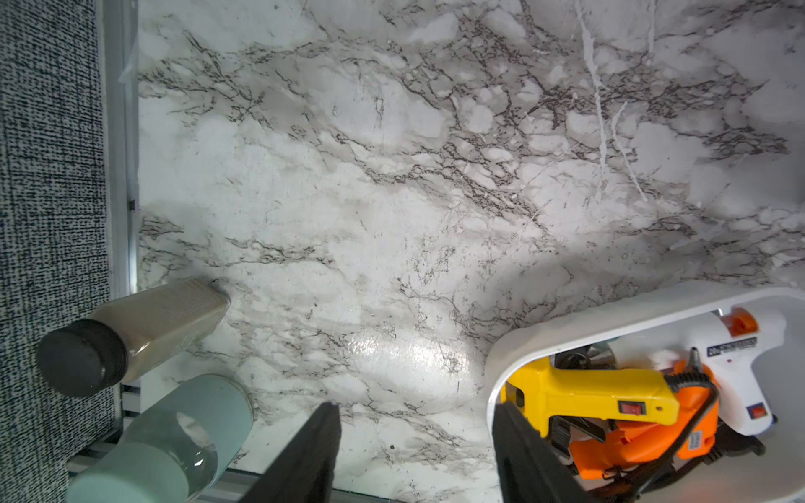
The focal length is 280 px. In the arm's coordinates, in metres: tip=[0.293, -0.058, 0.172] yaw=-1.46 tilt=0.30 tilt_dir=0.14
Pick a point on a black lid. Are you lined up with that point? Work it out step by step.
Black lid: at (82, 359)
Where the gripper would land: (413, 283)
Gap right in the image: about -0.193 m
Gap up in the image: about -0.016 m
Image right, in the arm's axes = (cos(yaw), sin(yaw)) = (cos(-1.46), sin(-1.46)) = (0.111, -0.994)
Image up, in the arm's axes = (-sin(yaw), cos(yaw)) = (0.994, 0.111)
Move = gap right * image right + gap up * image up = -0.193 * (0.111, -0.994) + (-0.016) * (0.994, 0.111) = (-0.037, 0.190) m
New position = tip + move = (0.293, -0.058) + (-0.037, 0.190) = (0.256, 0.132) m
Distance to move = sqrt((-0.037)^2 + 0.190^2) = 0.194 m
Lined up (within 0.02 m)? 0.194 >= 0.02, so no
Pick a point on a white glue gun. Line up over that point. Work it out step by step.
White glue gun: at (730, 338)
Where the gripper would land: (413, 283)
Gap right in the image: about 0.214 m
Gap up in the image: about -0.018 m
Image right, in the arm's axes = (cos(yaw), sin(yaw)) = (cos(-1.46), sin(-1.46)) = (0.111, -0.994)
Image up, in the arm's axes = (-sin(yaw), cos(yaw)) = (0.994, 0.111)
Move = gap right * image right + gap up * image up = 0.214 * (0.111, -0.994) + (-0.018) * (0.994, 0.111) = (0.006, -0.215) m
New position = tip + move = (0.293, -0.058) + (0.006, -0.215) = (0.299, -0.273) m
Distance to move = sqrt(0.006^2 + (-0.215)^2) = 0.215 m
Lined up to begin with (within 0.02 m)? 0.215 >= 0.02, so no
